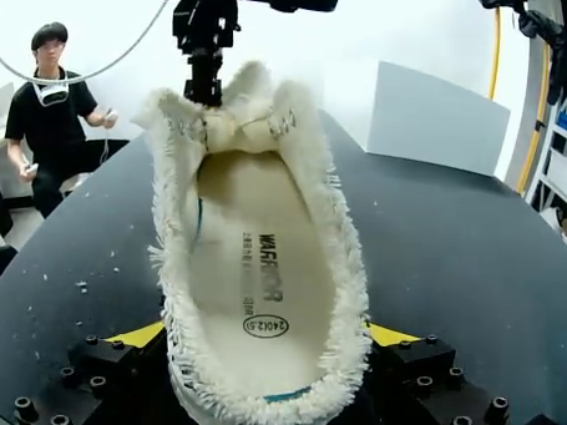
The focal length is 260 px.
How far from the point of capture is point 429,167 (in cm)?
36.0

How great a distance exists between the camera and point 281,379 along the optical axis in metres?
0.08

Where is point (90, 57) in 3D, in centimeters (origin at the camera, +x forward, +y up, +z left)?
(104.2, 95.6, 110.5)

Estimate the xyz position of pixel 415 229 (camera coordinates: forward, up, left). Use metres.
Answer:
(0.206, -0.013, -0.114)

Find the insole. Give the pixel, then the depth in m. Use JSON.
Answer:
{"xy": [244, 276], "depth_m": 0.118}

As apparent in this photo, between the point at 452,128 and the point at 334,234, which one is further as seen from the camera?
the point at 452,128

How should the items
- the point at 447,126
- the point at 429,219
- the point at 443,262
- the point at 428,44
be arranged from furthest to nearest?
the point at 428,44, the point at 447,126, the point at 429,219, the point at 443,262

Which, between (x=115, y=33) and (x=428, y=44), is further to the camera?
(x=428, y=44)

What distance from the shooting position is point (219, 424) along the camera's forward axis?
58 mm

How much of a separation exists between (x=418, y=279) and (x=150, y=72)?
160.9cm

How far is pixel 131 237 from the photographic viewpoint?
0.17 meters

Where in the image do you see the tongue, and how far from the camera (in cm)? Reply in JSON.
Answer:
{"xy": [227, 125], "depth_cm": 17.8}

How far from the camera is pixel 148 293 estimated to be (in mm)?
128

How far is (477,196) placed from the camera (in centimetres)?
29.5

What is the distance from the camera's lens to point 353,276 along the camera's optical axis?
0.296 ft

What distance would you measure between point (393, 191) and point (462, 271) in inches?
4.88

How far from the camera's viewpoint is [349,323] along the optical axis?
0.08 metres

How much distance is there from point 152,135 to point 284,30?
1.47 meters

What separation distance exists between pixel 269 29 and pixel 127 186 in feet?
4.52
